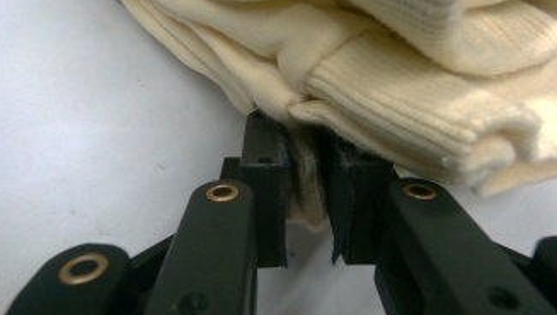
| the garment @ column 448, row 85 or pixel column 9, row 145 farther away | pixel column 9, row 145 |
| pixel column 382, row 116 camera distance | 6.7 cm |
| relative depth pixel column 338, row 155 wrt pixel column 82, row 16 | -5.6 cm |
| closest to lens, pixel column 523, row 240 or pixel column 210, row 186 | pixel column 210, row 186 |
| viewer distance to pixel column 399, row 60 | 7.1 cm |
